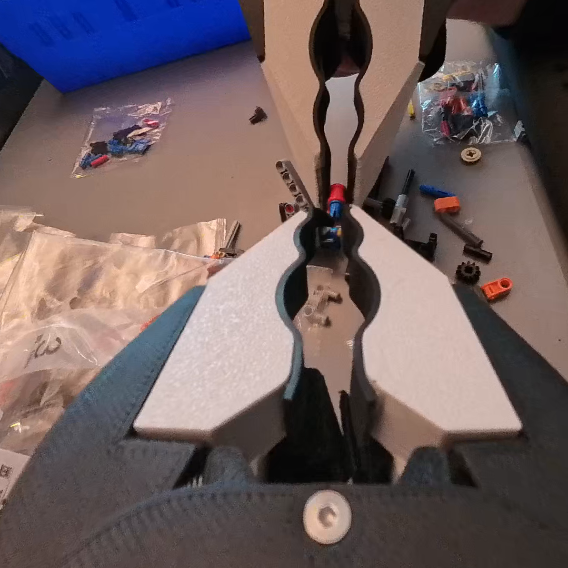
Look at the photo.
<question>Any idea how far the surface at <478, 556> is from the surface at <433, 173>? Spell it out.</question>
<answer>twenty-four centimetres</answer>
<question>What's the range from the camera to the surface at <5, 292>? Spell it out.</question>
<answer>twenty-nine centimetres</answer>
<question>Can you tell how far the surface at <433, 173> is from the camera? Spell it out.</question>
<answer>twenty-five centimetres</answer>
